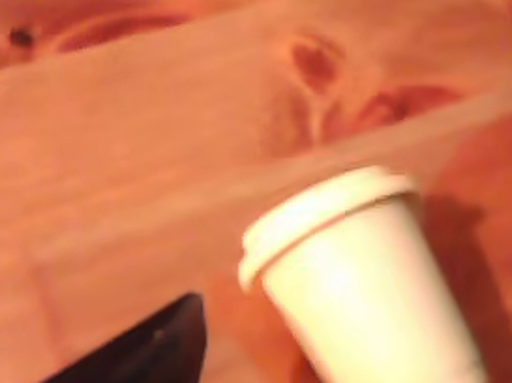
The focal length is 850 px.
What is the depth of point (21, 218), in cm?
17.3
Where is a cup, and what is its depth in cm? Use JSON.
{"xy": [340, 256], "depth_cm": 14.2}
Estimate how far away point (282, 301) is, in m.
0.147
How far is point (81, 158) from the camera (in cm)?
18.3
